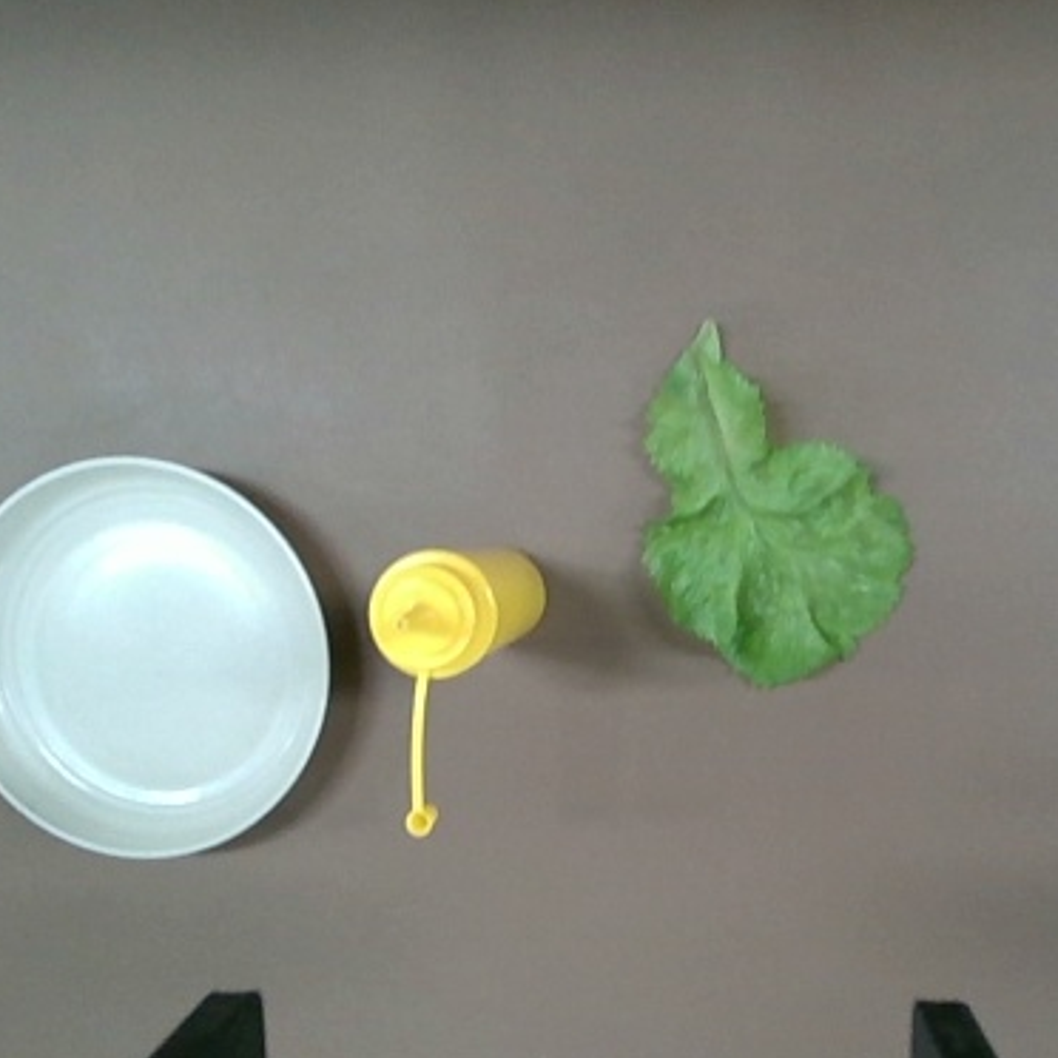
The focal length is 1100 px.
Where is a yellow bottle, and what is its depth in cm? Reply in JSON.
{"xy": [445, 607], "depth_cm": 39.5}
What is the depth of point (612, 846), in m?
0.55
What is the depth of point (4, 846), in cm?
57.9
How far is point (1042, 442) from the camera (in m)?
0.52
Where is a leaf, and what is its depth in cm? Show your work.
Position in the image: (780, 556)
Endpoints: (648, 428), (864, 635)
Size in pixels = √((864 − 648)² + (635 − 428)²) = 299 px
Physical size ≈ 14.3 cm
Distance = focal length × physical size / size in pixels = 1100 × 14.3 / 299 = 52.6 cm
